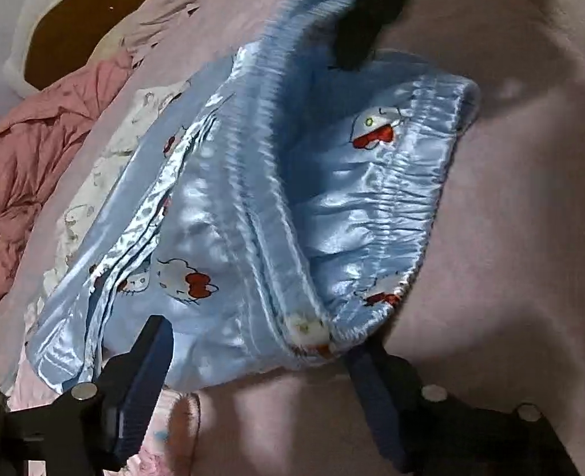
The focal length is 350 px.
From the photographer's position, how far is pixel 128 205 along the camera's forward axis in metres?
0.25

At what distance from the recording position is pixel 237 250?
0.294ft

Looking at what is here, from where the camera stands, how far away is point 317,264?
0.10m

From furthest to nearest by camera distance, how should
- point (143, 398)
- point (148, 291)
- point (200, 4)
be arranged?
point (200, 4) → point (148, 291) → point (143, 398)

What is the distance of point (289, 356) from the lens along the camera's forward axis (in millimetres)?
88

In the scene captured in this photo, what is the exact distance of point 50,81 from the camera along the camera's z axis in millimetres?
1167

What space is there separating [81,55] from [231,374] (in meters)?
1.49

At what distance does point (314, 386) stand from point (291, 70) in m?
0.11

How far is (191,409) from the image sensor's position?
0.15 metres

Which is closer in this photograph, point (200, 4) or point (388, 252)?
point (388, 252)

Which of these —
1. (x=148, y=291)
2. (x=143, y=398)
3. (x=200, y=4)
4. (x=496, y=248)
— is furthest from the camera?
(x=200, y=4)

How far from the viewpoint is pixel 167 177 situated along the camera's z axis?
0.704 ft

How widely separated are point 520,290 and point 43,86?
1.76m

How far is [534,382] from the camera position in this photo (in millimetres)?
76

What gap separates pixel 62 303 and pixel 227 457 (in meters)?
0.17

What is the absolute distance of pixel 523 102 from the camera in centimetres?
11.1

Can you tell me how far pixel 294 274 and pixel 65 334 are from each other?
0.612 ft

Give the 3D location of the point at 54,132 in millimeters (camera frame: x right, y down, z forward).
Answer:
(-630, -286, 752)

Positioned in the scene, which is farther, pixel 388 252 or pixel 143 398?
pixel 388 252

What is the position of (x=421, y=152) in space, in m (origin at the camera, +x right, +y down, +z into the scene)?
(0.043, -0.028, 0.109)

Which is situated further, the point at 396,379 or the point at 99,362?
the point at 99,362

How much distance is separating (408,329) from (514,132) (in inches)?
3.30

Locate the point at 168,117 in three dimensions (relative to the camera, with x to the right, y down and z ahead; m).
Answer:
(-0.110, -0.109, 0.289)
